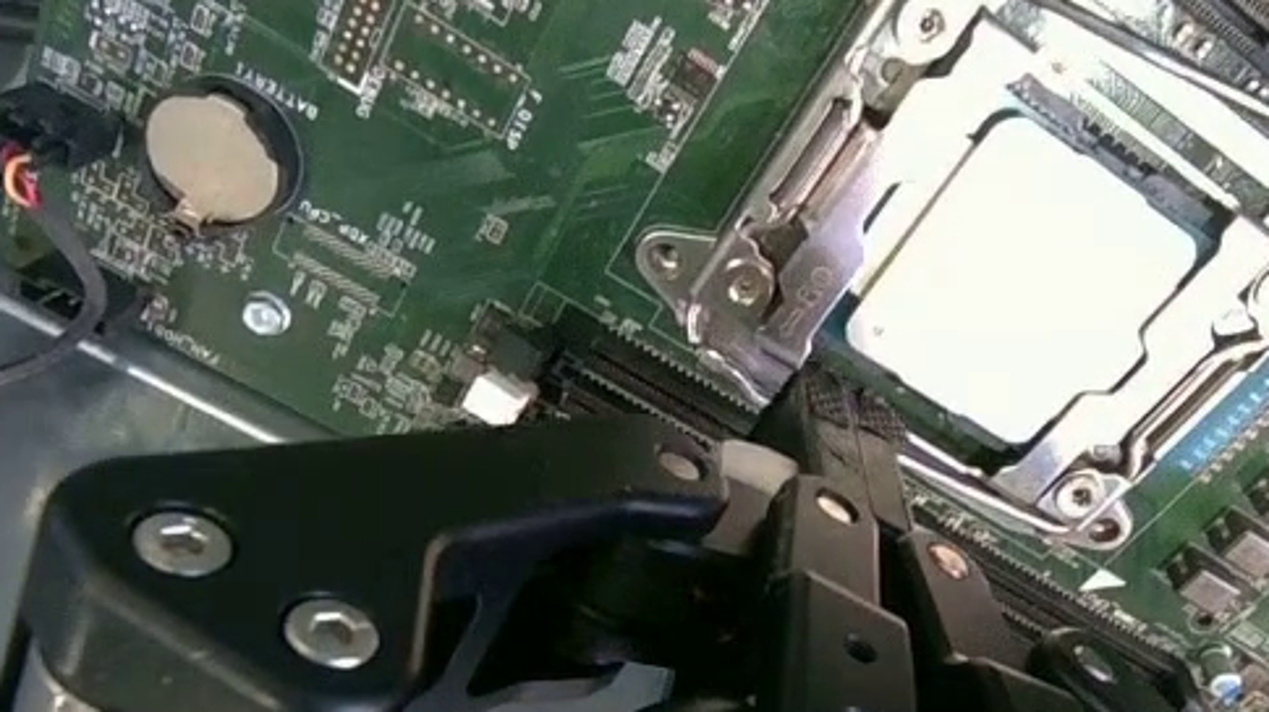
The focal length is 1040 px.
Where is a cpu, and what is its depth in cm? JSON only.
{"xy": [1024, 273], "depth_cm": 15.7}
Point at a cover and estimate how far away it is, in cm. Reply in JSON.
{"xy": [828, 223], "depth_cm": 15.5}
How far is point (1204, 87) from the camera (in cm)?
14.7
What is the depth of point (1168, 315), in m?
0.161
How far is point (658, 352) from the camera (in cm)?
17.6
